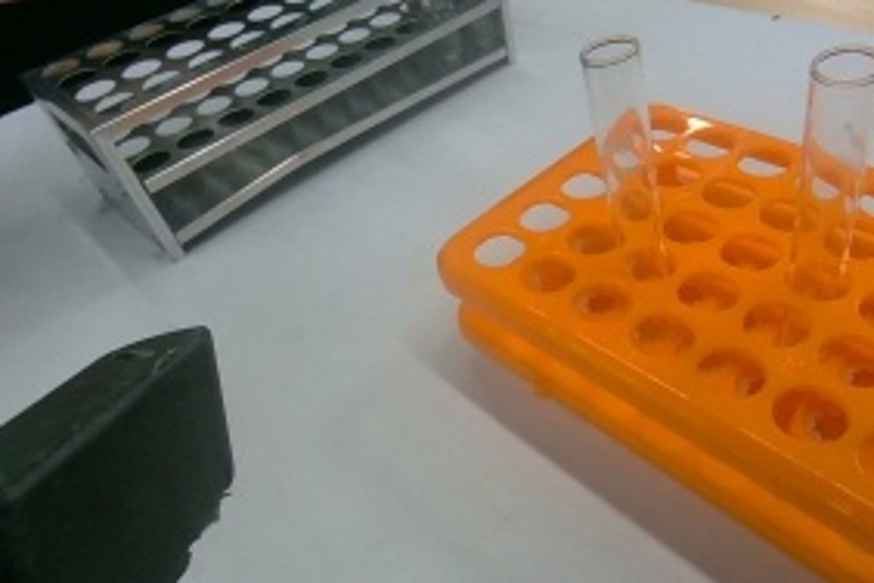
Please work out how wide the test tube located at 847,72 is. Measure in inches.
0.5
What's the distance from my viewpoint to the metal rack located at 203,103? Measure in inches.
13.1
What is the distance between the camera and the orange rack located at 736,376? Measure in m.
0.182
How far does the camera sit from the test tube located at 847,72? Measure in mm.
145
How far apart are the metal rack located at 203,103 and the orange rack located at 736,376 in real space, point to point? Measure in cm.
29.2
